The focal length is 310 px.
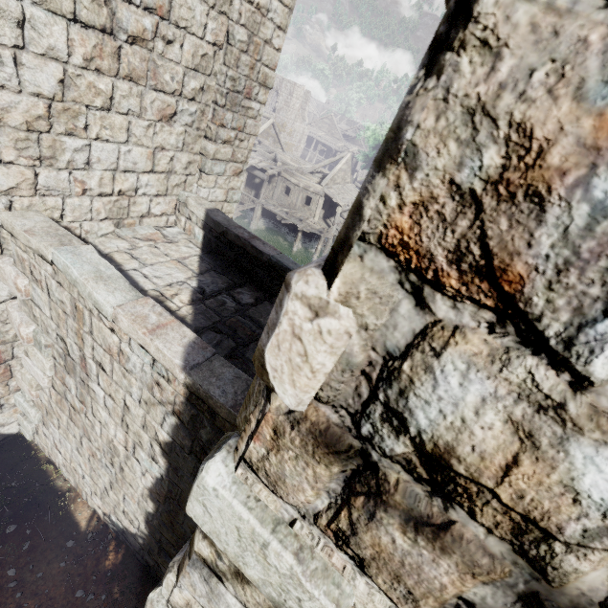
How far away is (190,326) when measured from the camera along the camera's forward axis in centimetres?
479

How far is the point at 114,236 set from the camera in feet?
19.4

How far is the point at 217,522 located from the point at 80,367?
4600 millimetres

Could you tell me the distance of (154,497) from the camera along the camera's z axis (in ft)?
15.5

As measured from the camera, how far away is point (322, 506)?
0.88 m

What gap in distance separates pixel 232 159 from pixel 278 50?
2329mm

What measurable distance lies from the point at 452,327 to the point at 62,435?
25.5ft

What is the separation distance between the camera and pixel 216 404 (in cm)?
314

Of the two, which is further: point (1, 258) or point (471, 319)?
point (1, 258)

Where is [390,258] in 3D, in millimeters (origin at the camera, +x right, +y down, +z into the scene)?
(160, -83, 569)

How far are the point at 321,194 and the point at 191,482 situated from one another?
27332mm

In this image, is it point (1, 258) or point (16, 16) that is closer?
point (16, 16)

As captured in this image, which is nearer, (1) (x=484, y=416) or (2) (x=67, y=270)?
(1) (x=484, y=416)

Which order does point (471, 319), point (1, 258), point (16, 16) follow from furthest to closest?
1. point (1, 258)
2. point (16, 16)
3. point (471, 319)

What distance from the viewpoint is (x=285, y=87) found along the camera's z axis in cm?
4017

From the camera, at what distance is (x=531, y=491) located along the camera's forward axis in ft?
1.89

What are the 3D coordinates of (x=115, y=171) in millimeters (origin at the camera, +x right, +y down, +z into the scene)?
(-3370, -2362, 5476)

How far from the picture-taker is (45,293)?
4.35m

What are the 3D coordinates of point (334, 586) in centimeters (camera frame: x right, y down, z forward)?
(9, 85, 92)

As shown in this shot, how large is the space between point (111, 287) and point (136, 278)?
5.00 ft

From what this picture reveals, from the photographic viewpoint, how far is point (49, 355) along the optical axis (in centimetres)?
493

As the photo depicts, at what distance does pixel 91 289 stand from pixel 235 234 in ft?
10.6

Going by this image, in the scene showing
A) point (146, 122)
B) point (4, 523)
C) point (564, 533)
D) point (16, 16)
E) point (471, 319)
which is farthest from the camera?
point (4, 523)
